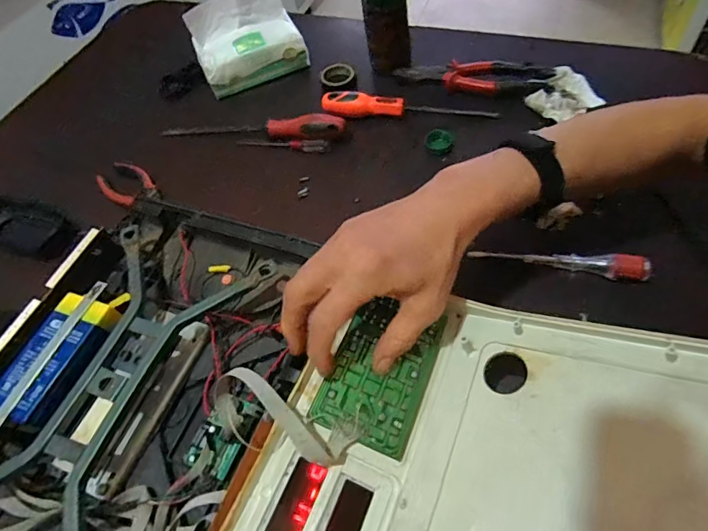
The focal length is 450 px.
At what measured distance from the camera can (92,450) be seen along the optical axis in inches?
14.20

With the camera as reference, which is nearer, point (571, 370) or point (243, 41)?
point (571, 370)

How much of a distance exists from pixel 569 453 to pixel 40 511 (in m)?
0.37

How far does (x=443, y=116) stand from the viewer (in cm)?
54.6

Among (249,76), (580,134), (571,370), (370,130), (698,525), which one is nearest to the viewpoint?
(698,525)

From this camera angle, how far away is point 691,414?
0.876ft

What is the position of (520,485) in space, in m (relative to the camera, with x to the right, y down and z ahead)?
(0.105, 0.134, 0.290)

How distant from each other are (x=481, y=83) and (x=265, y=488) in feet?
1.65

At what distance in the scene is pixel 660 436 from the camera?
26.8 centimetres

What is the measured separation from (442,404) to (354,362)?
0.232 ft

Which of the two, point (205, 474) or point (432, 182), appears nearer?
point (432, 182)

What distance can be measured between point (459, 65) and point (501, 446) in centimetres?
47.1

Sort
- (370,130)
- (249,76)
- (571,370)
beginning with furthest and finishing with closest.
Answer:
1. (249,76)
2. (370,130)
3. (571,370)

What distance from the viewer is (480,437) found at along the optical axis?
1.033ft

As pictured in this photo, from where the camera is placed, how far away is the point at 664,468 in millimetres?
259

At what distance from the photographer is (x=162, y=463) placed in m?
0.39

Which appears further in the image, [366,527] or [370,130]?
[370,130]

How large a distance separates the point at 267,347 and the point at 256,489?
0.12m

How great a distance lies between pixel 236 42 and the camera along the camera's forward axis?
0.61 m

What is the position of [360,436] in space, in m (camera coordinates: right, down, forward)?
(0.007, 0.114, 0.326)

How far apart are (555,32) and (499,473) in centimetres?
245.6

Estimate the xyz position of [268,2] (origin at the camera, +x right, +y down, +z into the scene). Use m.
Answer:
(-0.117, -0.368, 0.607)

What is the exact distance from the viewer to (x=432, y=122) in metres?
0.55
